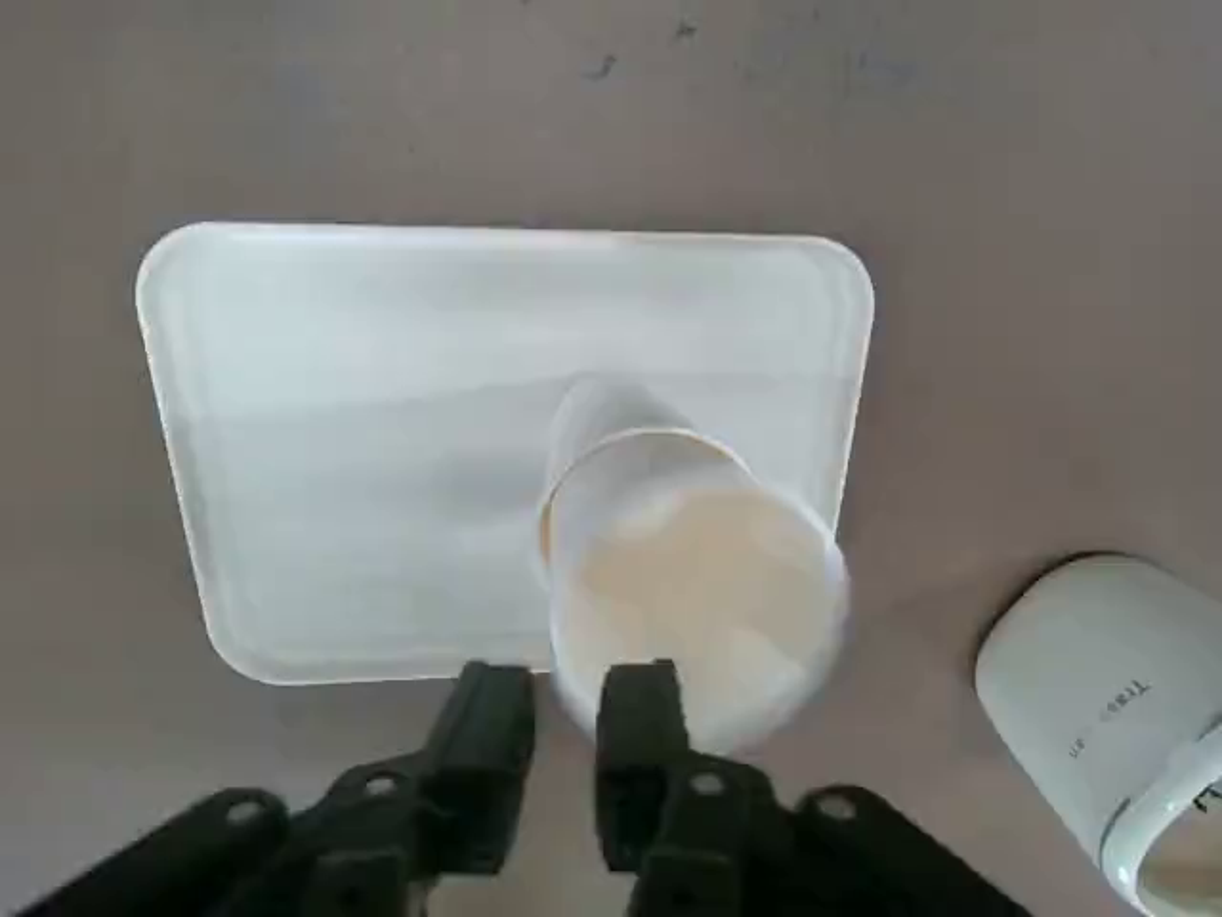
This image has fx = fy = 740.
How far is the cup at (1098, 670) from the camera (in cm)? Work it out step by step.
Real span ~ 15.3 cm
Edge pixels: (1098, 556), (1098, 866)
Span in the image = 866 - 556 = 310 px
Depth = focal length * real span / span in the image = 740 * 15.3 / 310 = 36.5 cm
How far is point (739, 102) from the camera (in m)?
0.294
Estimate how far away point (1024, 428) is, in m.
0.369
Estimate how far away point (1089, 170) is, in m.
0.322
